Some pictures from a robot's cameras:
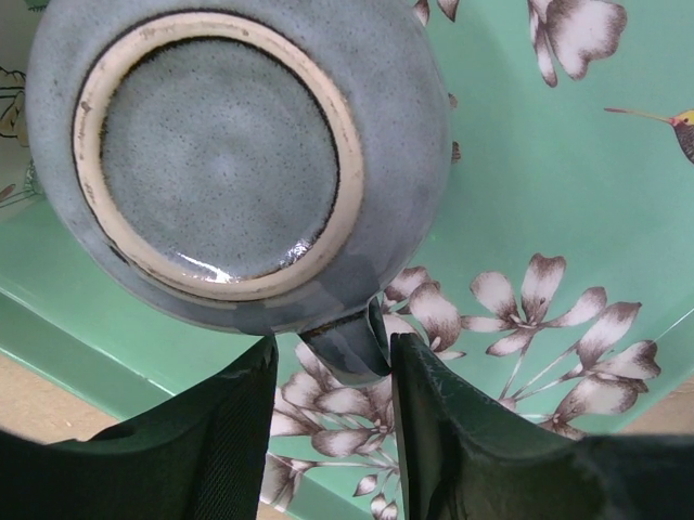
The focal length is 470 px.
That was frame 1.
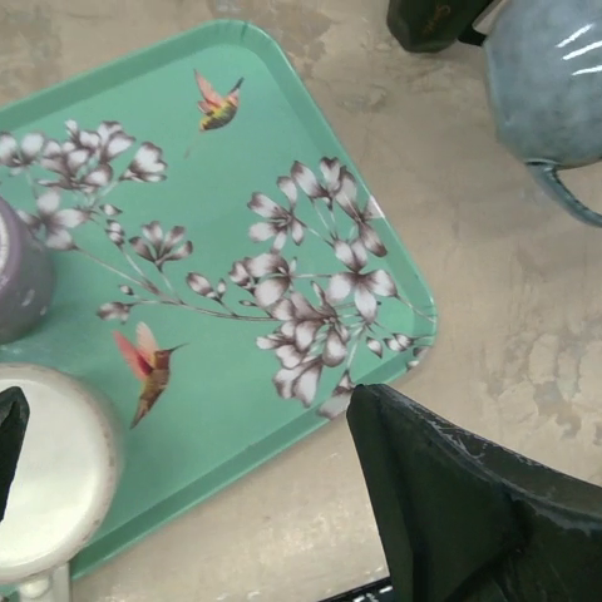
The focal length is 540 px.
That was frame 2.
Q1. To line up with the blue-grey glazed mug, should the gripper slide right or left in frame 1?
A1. left

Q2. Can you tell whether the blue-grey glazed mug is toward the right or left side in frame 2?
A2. right

